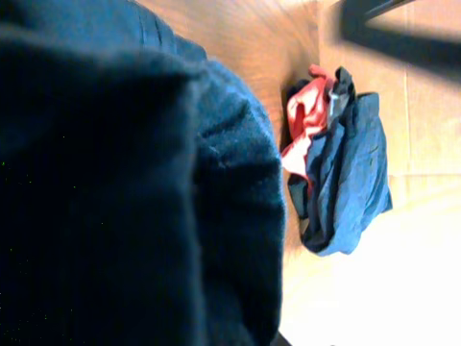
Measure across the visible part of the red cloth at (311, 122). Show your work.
Physical size ≈ 5.8 cm
Endpoints: (288, 118), (325, 125)
Apparent size = √((325 − 288)² + (125 − 118)²) = 38 px
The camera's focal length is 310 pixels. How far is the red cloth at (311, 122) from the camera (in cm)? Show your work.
Distance from the camera = focal length × physical size / apparent size = 310 × 5.8 / 38 = 47.3 cm
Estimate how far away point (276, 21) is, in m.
0.498
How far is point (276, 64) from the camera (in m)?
0.492
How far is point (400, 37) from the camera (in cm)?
11.4
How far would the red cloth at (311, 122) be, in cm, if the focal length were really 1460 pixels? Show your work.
Distance from the camera = focal length × physical size / apparent size = 1460 × 5.8 / 38 = 222.8 cm
